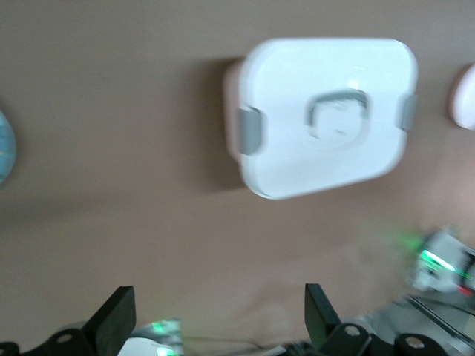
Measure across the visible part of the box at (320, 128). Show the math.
Actual size ≈ 24.0 cm
Edges: (320, 38), (320, 190)
Apparent size = 190 − 38 = 152 px
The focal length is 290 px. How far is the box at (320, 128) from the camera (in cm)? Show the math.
Distance from the camera = focal length × actual size / apparent size = 290 × 24.0 / 152 = 45.8 cm
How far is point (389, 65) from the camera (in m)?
0.470
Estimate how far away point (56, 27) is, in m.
0.405
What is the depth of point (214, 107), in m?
0.534
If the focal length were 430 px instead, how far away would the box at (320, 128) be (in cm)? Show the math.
Distance from the camera = focal length × actual size / apparent size = 430 × 24.0 / 152 = 67.9 cm
